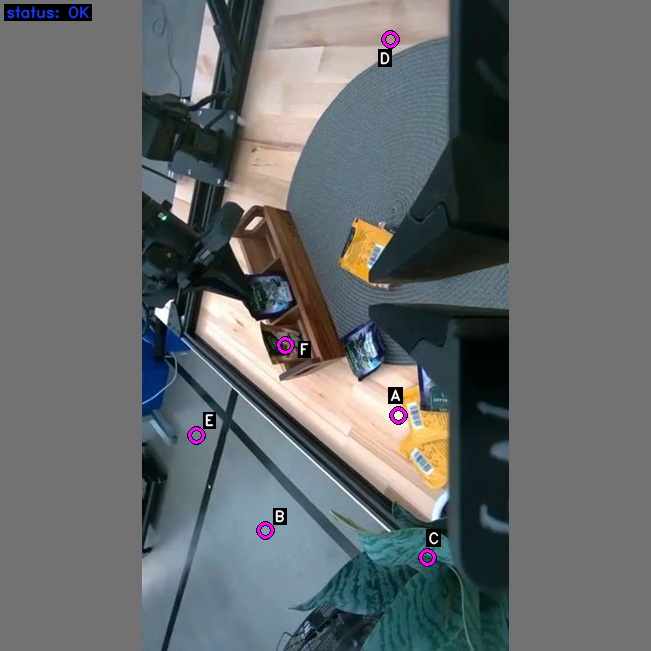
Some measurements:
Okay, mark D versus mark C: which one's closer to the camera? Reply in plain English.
Mark C is nearer.

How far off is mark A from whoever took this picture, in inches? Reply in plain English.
16.1 inches.

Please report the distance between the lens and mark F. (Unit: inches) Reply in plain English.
Depth: 18.1 inches.

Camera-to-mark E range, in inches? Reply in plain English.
That's 92.5 inches.

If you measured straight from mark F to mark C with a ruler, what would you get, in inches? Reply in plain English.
Roughly 11.8 inches.

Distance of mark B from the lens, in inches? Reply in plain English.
The depth is 75.2 inches.

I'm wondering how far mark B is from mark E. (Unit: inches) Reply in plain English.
That's roughly 32.7 inches.

